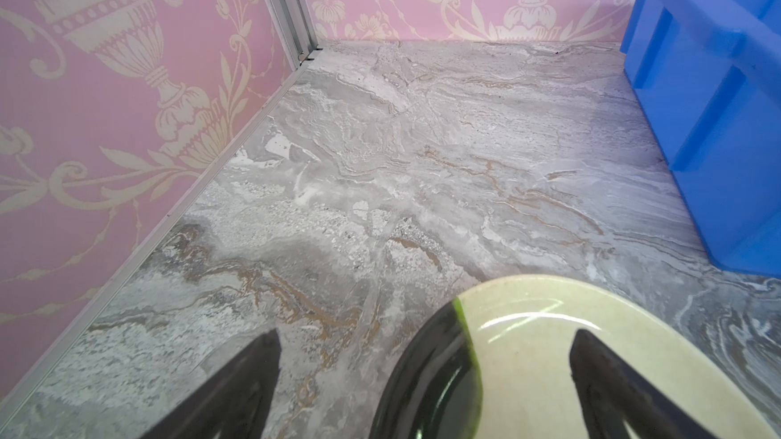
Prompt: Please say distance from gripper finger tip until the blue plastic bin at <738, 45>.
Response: 0.190 meters.

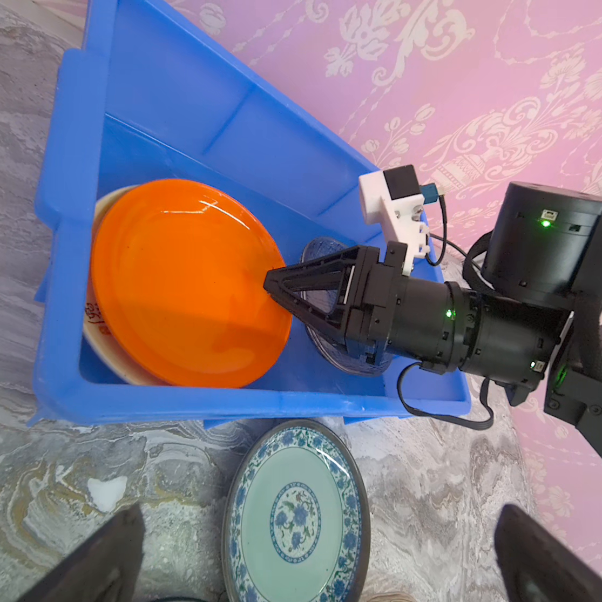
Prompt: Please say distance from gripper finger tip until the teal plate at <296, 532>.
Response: 0.227 meters.

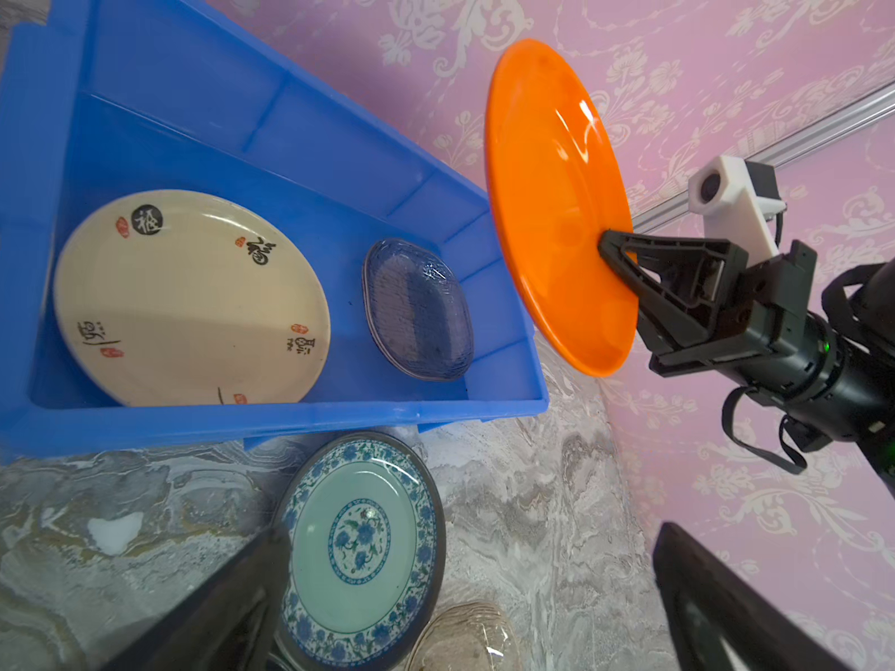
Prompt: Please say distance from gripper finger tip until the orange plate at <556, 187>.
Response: 0.167 meters.

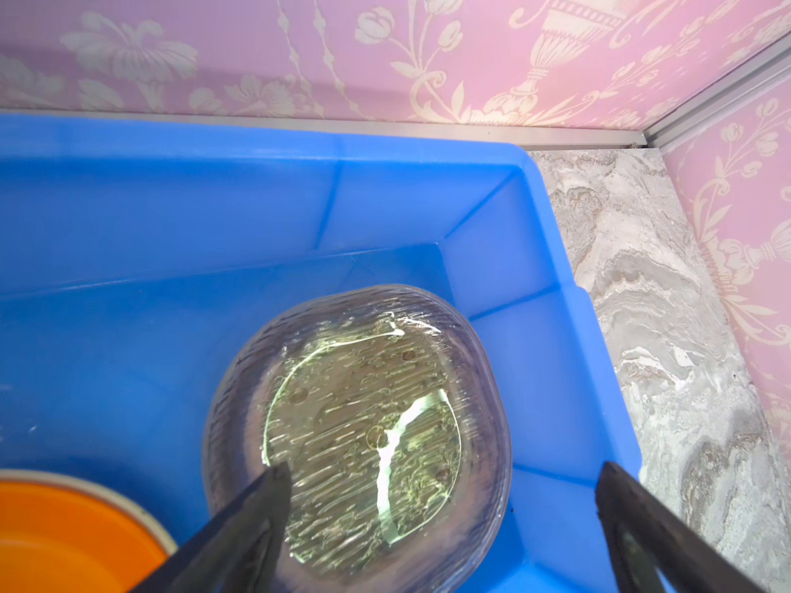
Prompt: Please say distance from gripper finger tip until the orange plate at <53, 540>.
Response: 0.145 meters.

